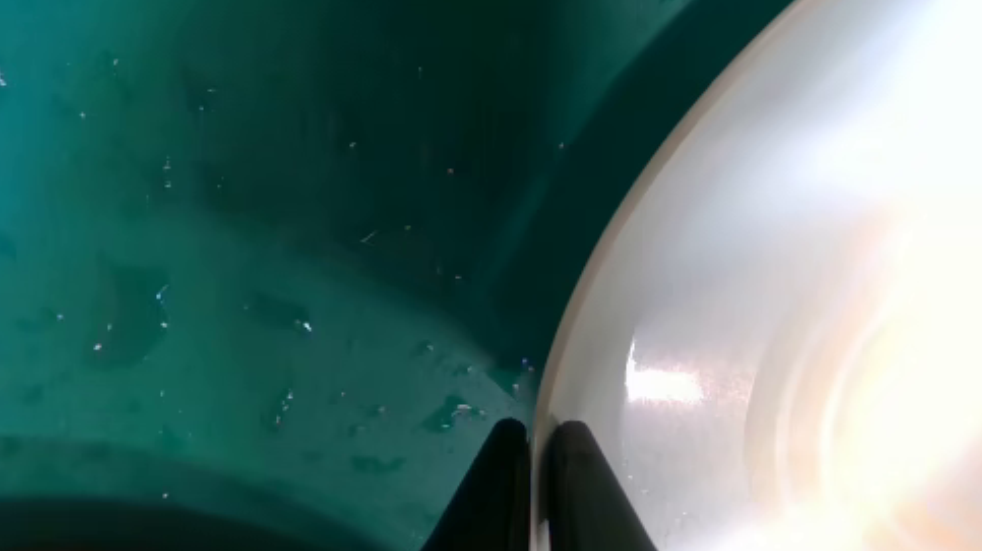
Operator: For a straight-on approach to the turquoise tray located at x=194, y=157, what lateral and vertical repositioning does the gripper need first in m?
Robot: Just 0.050 m left and 0.038 m up.
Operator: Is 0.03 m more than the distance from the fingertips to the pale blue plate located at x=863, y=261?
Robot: no
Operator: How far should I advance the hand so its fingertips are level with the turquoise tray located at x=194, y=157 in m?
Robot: Estimated 0.019 m.
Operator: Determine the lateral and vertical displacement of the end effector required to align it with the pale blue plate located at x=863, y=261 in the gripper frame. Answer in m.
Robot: It's 0.048 m right and 0.024 m up.
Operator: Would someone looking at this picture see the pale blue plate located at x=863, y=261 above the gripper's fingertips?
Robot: Yes.
